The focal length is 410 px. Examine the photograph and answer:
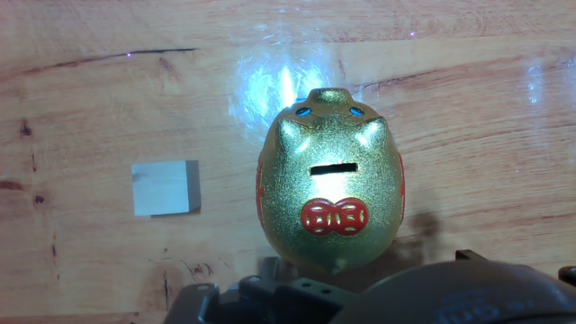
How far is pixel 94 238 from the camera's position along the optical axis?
1.408 ft

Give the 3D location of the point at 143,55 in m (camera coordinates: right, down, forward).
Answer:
(-0.156, -0.112, 0.424)

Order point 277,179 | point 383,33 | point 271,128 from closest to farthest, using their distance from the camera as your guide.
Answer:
point 277,179, point 271,128, point 383,33

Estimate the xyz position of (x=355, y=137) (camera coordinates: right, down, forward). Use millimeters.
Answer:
(47, -20, 312)

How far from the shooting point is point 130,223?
42.9cm

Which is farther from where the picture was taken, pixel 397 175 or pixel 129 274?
pixel 129 274

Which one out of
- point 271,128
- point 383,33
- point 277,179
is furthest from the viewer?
point 383,33

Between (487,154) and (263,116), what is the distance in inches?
9.35

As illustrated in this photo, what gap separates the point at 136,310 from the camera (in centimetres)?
43.1

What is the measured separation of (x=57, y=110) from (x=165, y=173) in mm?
150

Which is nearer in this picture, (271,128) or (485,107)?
(271,128)

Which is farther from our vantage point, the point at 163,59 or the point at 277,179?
the point at 163,59

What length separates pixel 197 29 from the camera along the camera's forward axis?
42.3 cm

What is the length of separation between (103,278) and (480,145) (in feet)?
1.372

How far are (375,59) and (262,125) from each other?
13.6 centimetres

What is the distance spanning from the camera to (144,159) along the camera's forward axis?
1.402 feet

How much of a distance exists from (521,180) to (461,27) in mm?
171

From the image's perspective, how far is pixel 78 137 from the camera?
1.400ft

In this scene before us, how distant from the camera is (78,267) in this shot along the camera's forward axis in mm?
430

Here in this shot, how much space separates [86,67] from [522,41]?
45.2 centimetres

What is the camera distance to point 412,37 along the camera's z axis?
423 millimetres

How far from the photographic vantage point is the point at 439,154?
0.427 meters

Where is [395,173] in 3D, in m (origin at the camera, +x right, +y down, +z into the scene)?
(0.081, 0.008, 0.324)
